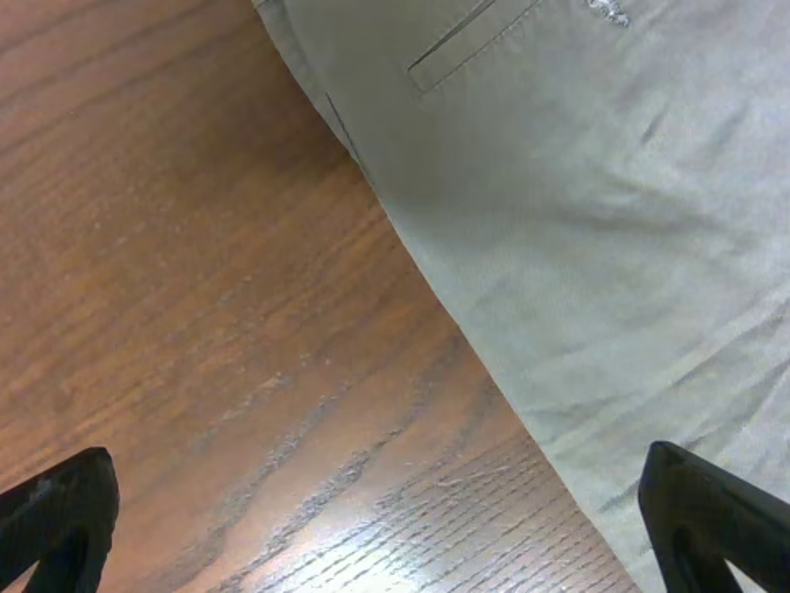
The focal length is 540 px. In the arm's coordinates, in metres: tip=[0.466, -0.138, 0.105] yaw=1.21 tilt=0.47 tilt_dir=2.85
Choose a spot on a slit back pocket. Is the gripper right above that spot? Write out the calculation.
Slit back pocket: at (489, 27)
Going straight down, the gripper lands at: (384, 397)
Error right in the picture ≈ 0.036 m
Error up in the picture ≈ 0.134 m
Picture right, in the arm's axes = (cos(yaw), sin(yaw)) = (cos(1.21), sin(1.21)) = (0.353, 0.936)
Picture up, in the arm's axes = (-sin(yaw), cos(yaw)) = (-0.936, 0.353)
Move = error right × picture right + error up × picture up = 0.036 × (0.353, 0.936) + 0.134 × (-0.936, 0.353) = (-0.113, 0.081) m
Goal = tip + move = (0.466, -0.138) + (-0.113, 0.081) = (0.353, -0.057) m
Length of the move = √((-0.113)² + 0.081²) = 0.139 m
Lined up (within 0.02 m)? 0.139 ≥ 0.02, so no
